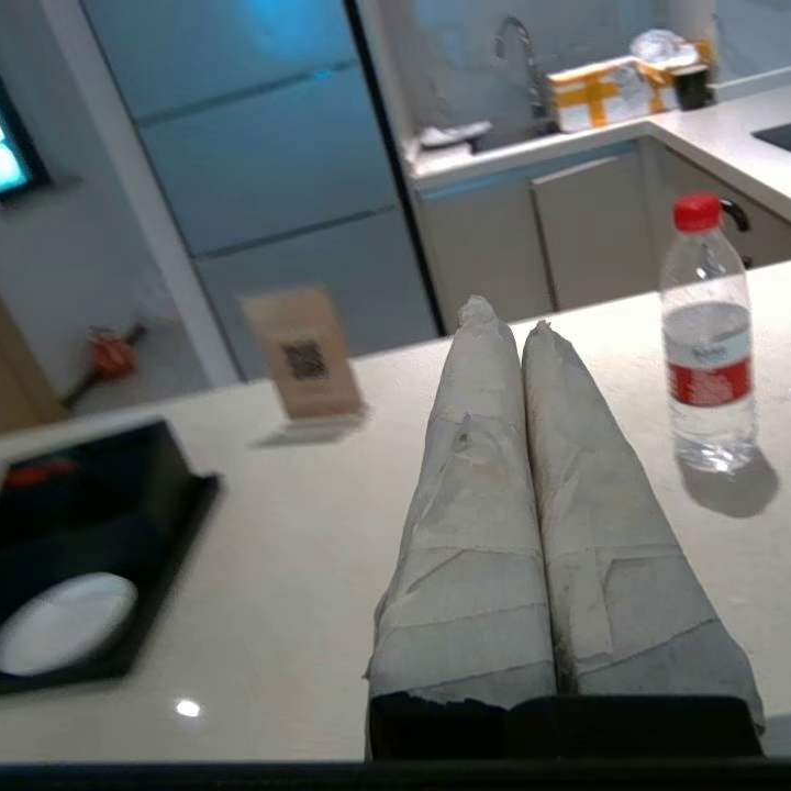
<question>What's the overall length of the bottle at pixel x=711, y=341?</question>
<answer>about 0.215 meters</answer>
